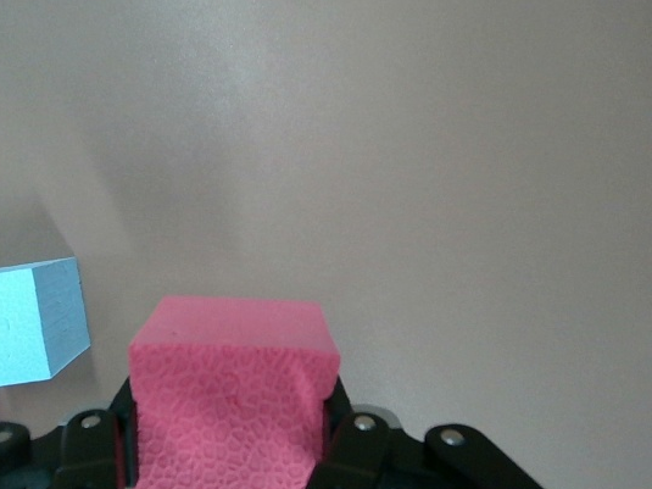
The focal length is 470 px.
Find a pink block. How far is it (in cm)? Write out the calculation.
Position in the image: (233, 377)
Endpoints: (137, 401), (322, 401)
Span in pixels = 322 - 137 = 185 px
Actual span: about 5.0 cm
Depth = focal length * actual span / span in pixels = 470 * 5.0 / 185 = 12.7 cm
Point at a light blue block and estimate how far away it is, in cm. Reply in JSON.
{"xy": [6, 326], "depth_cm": 24.6}
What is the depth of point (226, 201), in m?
0.31
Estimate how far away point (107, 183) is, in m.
0.30
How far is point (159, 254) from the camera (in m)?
0.31
